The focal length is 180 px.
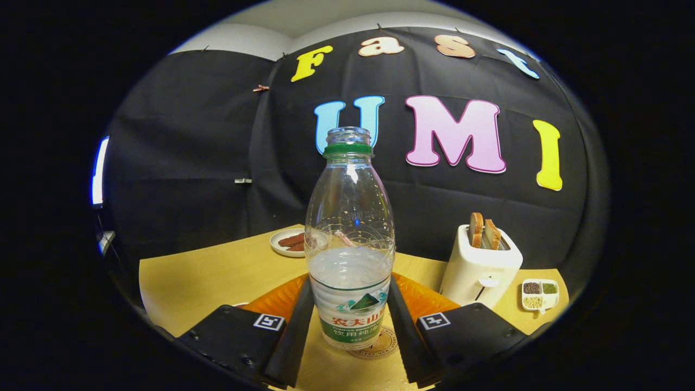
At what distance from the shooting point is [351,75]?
0.614 metres

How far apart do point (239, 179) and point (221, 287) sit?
0.805 m

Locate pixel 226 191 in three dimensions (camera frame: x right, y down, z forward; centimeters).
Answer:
(-72.1, -6.9, 84.0)

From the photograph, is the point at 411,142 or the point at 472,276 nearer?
the point at 472,276

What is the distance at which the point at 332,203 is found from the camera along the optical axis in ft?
0.321

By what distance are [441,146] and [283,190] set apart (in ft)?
2.574

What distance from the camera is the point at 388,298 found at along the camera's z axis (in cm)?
11.2

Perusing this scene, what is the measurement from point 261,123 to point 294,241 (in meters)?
0.878

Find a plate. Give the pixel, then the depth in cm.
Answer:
(275, 244), 54.9 cm

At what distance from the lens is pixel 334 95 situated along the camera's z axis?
66.9 centimetres

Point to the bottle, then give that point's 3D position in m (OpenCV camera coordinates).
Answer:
[349,239], at (-0.001, 0.023, 0.096)

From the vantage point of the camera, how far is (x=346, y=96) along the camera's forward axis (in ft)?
2.105

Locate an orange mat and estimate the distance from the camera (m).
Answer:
(429, 298), 0.091 m

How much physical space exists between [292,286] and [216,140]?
1084 mm

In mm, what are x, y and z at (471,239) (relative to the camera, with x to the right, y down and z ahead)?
(226, 80, 278)

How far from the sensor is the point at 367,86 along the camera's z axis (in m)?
0.588

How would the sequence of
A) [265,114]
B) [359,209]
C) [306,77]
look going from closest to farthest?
[359,209]
[306,77]
[265,114]

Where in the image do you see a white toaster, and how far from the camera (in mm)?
(480, 269), 184 mm

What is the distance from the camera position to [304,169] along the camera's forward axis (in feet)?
2.614

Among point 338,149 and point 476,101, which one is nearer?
point 338,149

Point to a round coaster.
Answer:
(380,344)

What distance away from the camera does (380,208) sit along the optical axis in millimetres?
102

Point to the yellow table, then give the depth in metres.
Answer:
(217, 277), 0.318 metres
